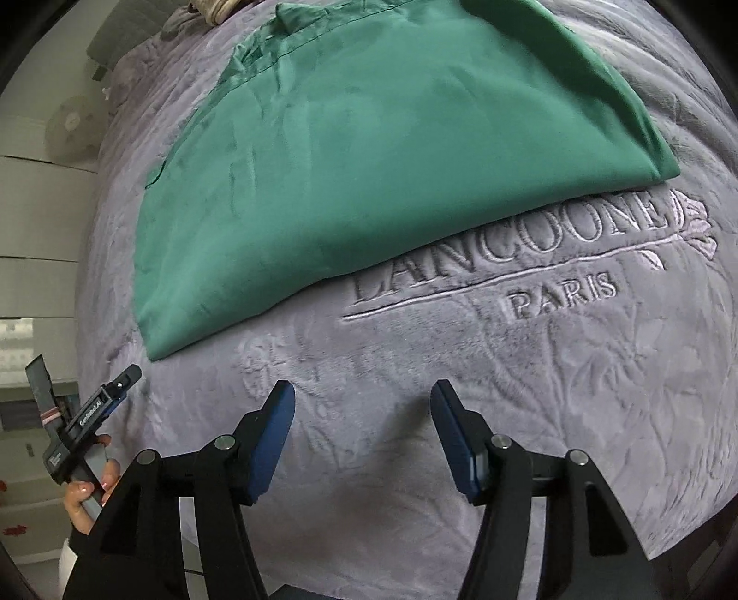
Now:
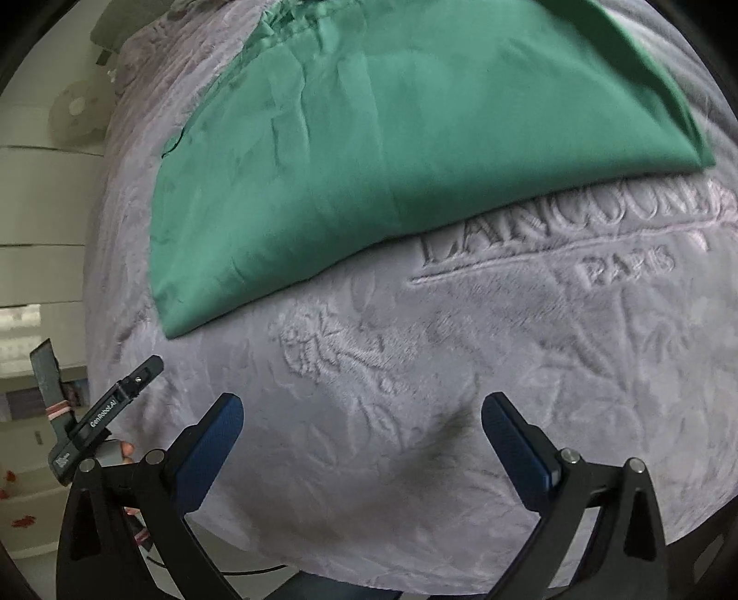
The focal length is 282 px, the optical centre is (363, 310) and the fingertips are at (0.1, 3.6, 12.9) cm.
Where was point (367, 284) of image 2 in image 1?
[307, 320]
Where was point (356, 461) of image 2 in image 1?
[303, 478]
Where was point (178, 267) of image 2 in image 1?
[157, 296]
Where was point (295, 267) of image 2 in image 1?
[247, 305]
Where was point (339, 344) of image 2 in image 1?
[284, 373]
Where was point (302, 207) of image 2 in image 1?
[249, 252]
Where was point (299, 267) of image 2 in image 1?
[250, 305]
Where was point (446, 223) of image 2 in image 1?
[374, 263]
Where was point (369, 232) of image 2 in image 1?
[304, 276]
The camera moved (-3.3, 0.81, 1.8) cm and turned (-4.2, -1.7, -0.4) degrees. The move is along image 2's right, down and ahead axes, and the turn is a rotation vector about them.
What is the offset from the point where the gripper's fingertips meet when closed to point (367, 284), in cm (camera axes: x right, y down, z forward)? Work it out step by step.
In image 1: (307, 320)
Lens distortion: small
With the camera's turn undone = (307, 320) rotated by (4.2, 1.7, 0.4) degrees = (316, 299)
Parallax in x = 316 − 367 = -51 px
Pixels from centre = 316 − 363 = -47 px
Depth = (focal length × move right − pixels from centre × move ahead) / parallax = (282 × (-3.3) − (-47) × 1.8) / (-51) = (-930.6 − (-84.6)) / (-51) = -846 / (-51) = 16.6 cm
Right of the camera = (x − centre x) × depth / focal length = (367 − 363) × 16.6 / 282 = 0.2 cm
Down from the camera = (y − centre y) × depth / focal length = (284 − 310) × 16.6 / 282 = -1.5 cm
From the fingertips = (right, down, depth) − fingertips = (0.2, -1.5, 16.6) − (0.1, 3.6, 12.9) = (0.1, -5.1, 3.7) cm
Is that point where the fingertips would close? no
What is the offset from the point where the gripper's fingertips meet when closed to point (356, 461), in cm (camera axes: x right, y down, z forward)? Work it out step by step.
In image 1: (303, 478)
Lens distortion: too large to triangulate
Estimated depth ≈ 15.4 cm
Right of the camera ≈ -0.4 cm
Down from the camera ≈ 9.2 cm
From the fingertips = (right, down, depth) − fingertips = (-0.4, 9.2, 15.4) − (0.1, 3.6, 12.9) = (-0.5, 5.6, 2.5) cm
Is that point where the fingertips would close? no
